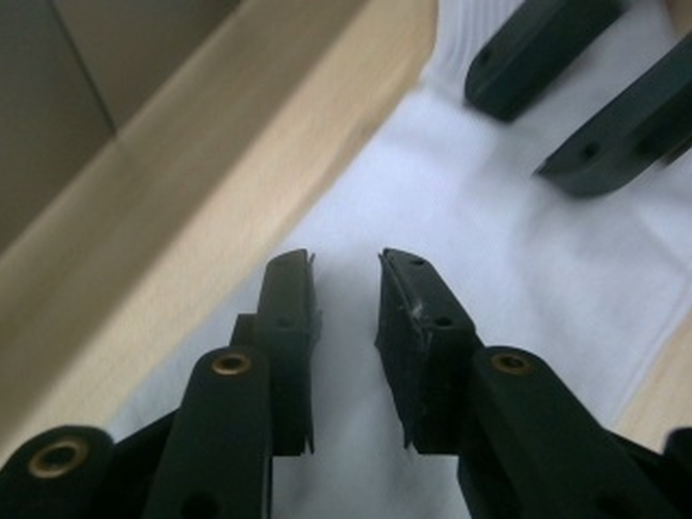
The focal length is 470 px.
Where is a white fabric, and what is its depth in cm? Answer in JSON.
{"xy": [578, 275], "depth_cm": 12.3}
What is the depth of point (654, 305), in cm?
12.2
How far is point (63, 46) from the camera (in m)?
0.095
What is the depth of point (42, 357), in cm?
11.0
